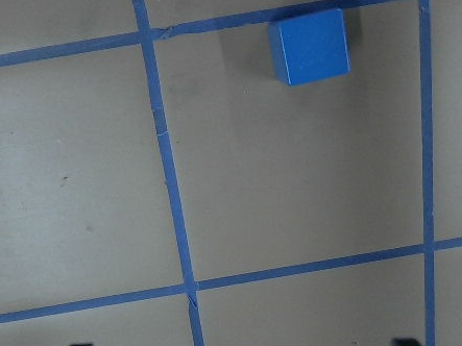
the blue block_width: 0.06m
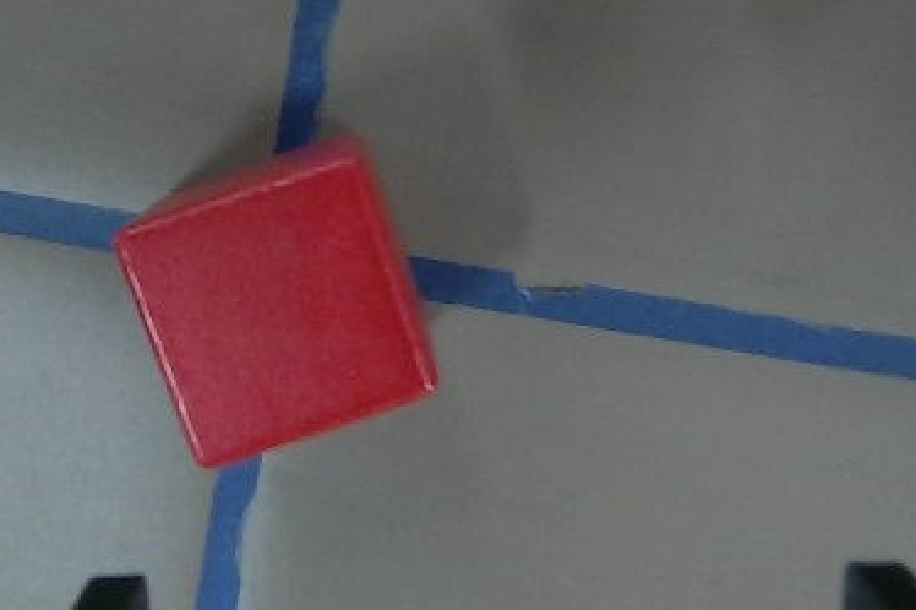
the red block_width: 0.05m
